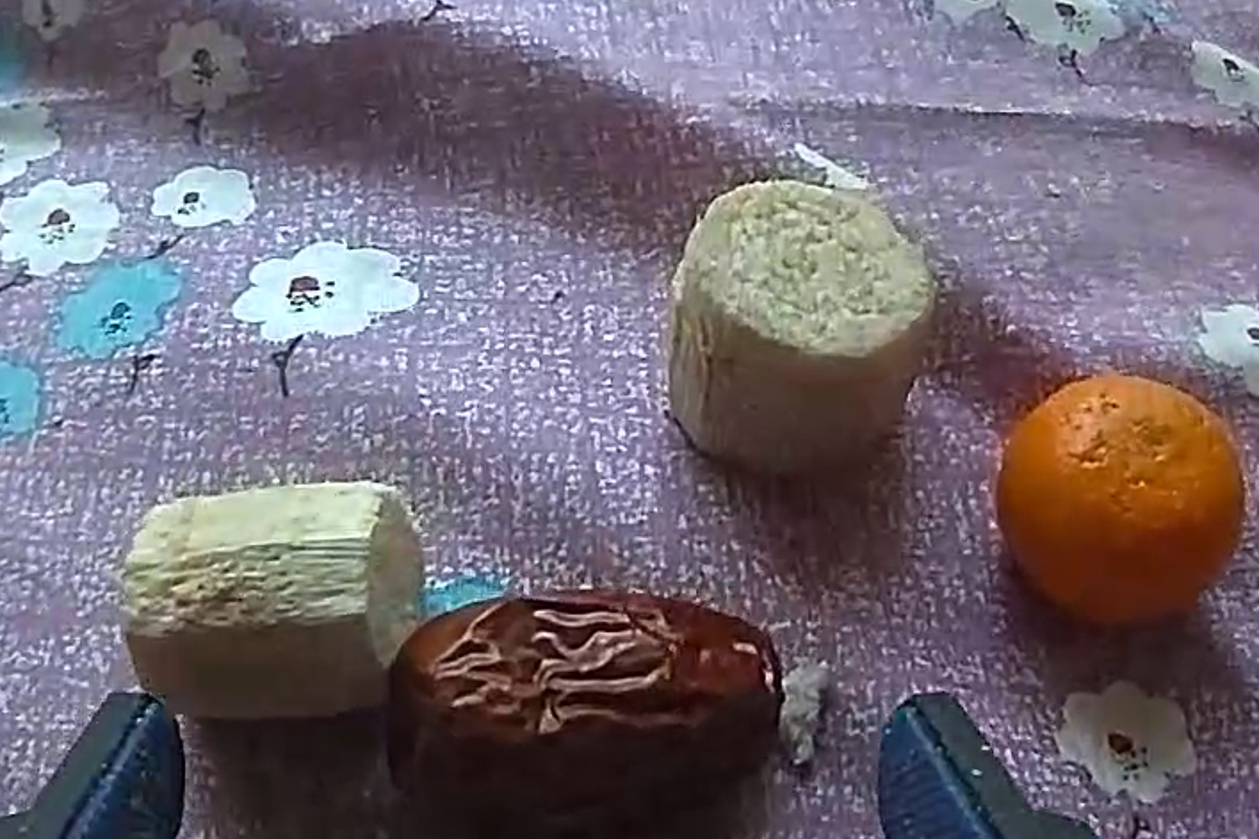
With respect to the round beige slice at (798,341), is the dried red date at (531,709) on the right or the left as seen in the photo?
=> Left.
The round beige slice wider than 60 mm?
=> No.
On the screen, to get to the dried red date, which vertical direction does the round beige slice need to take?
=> Down.
